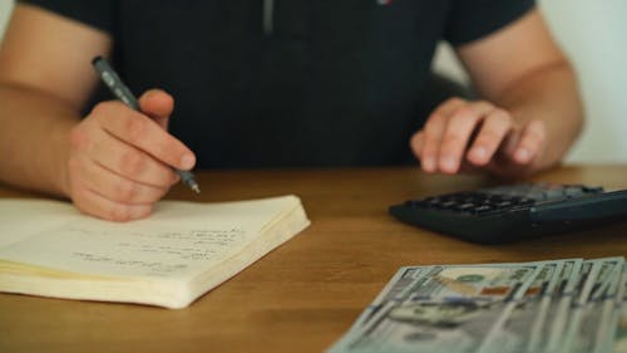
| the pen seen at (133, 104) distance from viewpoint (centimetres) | 84 |
